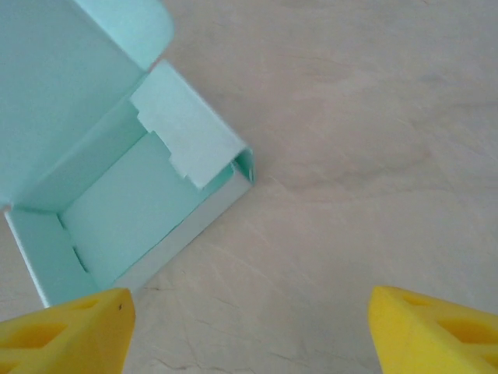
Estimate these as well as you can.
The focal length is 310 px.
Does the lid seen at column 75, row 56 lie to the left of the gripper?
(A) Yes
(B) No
(A)

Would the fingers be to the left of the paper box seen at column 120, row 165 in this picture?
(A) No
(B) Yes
(A)

